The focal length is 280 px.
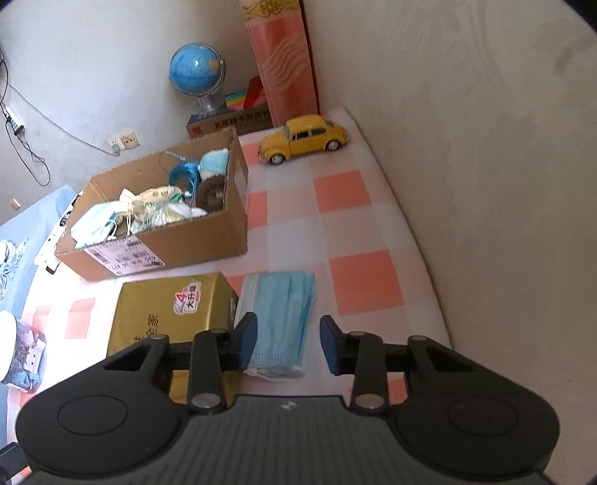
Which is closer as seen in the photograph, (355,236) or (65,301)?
(355,236)

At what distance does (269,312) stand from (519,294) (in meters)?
0.16

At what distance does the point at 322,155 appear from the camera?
34.0cm

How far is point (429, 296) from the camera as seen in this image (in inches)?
8.27

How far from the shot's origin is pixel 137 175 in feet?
1.04

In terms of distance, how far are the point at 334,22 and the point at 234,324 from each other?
0.44 meters

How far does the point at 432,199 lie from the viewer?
0.644ft

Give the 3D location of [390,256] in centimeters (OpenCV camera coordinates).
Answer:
(8.9, 0.0, 23.7)

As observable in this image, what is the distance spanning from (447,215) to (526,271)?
0.09m

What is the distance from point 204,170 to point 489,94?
27.2cm

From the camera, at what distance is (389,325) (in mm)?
204

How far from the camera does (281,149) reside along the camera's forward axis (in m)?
0.33

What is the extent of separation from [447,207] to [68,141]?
5.302 feet

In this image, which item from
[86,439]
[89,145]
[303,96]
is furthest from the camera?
[89,145]

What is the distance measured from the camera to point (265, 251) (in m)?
0.27

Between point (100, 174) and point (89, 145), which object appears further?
point (89, 145)

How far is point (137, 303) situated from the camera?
0.18 m

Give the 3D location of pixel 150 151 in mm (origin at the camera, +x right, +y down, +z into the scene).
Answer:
(-697, -519, 1188)

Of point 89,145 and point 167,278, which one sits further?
point 89,145

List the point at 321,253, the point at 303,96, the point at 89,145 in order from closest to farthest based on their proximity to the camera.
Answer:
1. the point at 321,253
2. the point at 303,96
3. the point at 89,145

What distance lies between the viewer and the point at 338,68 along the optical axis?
385 mm

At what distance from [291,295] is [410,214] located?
0.458ft

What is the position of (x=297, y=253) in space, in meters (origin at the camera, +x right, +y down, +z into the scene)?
(0.007, -0.002, 0.258)
